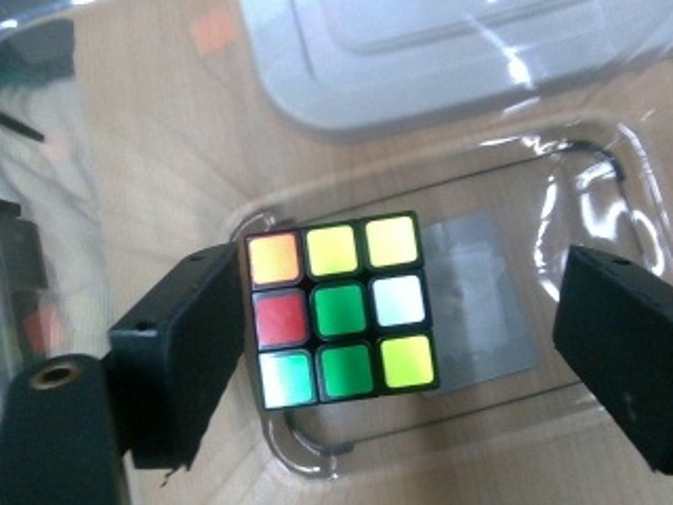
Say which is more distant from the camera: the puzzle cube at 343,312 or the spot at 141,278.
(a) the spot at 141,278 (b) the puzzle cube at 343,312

a

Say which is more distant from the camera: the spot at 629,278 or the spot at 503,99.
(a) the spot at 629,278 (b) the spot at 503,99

b

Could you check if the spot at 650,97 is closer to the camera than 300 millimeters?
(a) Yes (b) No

a

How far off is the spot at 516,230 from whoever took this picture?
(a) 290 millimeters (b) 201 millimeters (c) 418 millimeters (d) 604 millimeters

b

